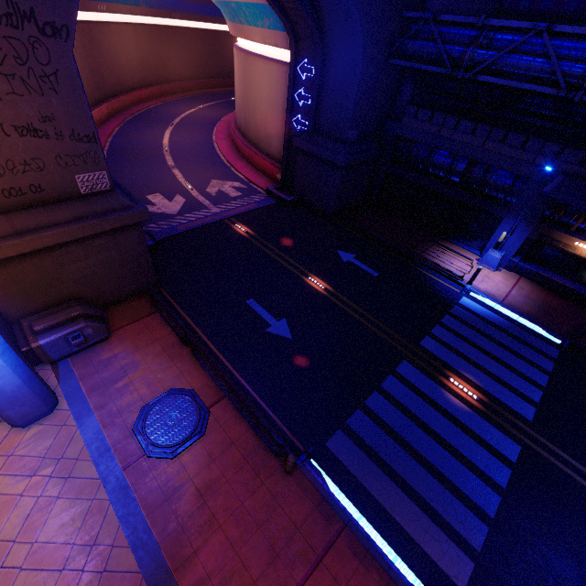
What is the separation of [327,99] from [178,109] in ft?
96.9

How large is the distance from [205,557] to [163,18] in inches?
2213

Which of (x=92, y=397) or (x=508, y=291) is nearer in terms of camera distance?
(x=92, y=397)

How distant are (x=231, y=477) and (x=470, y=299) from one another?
1414 cm

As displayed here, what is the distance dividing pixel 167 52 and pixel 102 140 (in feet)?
82.3

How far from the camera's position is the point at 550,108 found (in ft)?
45.1

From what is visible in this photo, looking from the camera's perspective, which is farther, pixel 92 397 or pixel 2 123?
pixel 92 397

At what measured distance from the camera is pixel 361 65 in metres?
15.3

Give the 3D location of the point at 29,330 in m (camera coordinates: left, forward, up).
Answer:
(8.54, 9.51, -1.23)

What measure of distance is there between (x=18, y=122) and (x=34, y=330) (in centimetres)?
619

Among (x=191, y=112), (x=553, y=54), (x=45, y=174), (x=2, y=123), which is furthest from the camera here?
(x=191, y=112)

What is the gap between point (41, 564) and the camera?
6.57m

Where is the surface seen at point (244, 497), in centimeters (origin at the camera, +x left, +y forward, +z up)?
(132, 789, -551)

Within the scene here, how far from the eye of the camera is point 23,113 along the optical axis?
784 cm

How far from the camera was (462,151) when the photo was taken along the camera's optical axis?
1677cm

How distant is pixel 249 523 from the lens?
24.6 ft

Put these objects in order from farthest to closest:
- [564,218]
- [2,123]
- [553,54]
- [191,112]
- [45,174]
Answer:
[191,112]
[564,218]
[553,54]
[45,174]
[2,123]

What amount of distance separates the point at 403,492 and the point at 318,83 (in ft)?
65.9

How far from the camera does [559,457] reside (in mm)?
9820

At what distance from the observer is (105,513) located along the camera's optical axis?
7.34m

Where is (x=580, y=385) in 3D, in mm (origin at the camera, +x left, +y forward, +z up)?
(-11940, 12148, -3815)

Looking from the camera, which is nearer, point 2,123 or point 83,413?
point 2,123

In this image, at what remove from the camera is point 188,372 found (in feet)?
34.2
